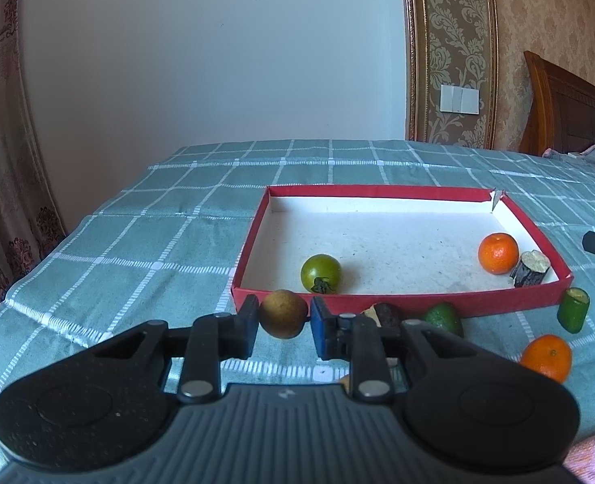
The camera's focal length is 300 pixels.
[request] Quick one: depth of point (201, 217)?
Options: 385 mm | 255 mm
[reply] 385 mm
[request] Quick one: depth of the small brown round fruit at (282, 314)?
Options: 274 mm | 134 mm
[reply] 134 mm
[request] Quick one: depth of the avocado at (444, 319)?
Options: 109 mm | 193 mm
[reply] 193 mm
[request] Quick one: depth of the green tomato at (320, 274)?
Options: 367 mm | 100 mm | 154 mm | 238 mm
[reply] 238 mm
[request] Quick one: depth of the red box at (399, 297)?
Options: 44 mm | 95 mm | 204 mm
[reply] 204 mm
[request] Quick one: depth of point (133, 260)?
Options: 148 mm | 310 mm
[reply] 310 mm
